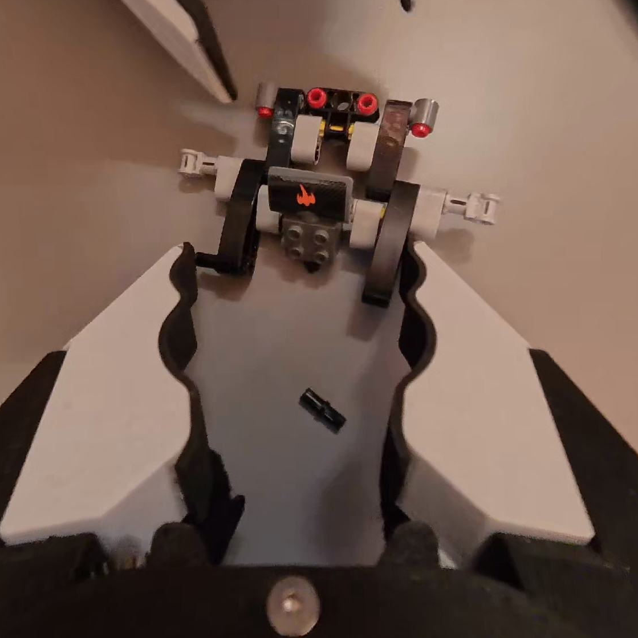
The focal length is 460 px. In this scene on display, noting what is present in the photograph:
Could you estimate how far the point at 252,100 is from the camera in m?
0.158

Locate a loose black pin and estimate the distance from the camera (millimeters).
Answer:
(321,409), 149 millimeters

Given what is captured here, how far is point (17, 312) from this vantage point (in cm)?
16.0

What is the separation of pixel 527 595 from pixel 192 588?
39 millimetres

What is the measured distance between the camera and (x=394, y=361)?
0.504 ft

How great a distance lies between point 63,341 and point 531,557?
15.4cm

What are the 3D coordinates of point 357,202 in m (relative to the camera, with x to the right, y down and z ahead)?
(0.012, -0.037, 0.141)

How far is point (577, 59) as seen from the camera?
0.504 feet

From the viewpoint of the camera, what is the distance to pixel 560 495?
0.068 meters

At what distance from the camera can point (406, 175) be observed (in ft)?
0.510

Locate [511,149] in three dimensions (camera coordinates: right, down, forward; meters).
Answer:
(0.064, -0.059, 0.154)

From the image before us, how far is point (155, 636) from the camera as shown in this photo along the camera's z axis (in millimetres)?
49

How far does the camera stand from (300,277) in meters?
0.156
